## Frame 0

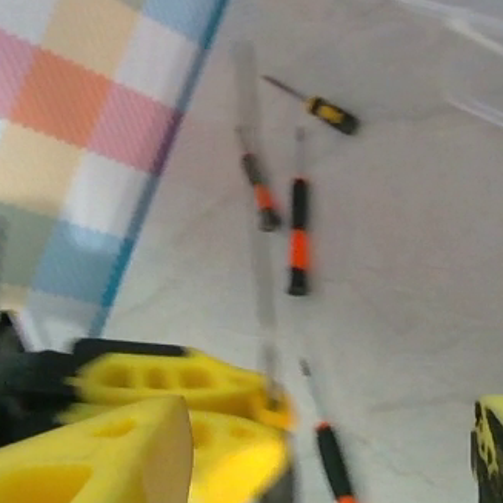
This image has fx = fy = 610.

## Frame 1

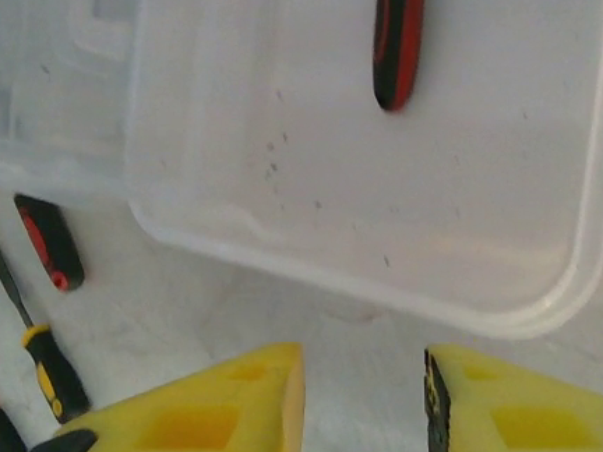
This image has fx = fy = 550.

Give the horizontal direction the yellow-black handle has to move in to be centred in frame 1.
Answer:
right
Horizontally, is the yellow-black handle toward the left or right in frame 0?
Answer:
right
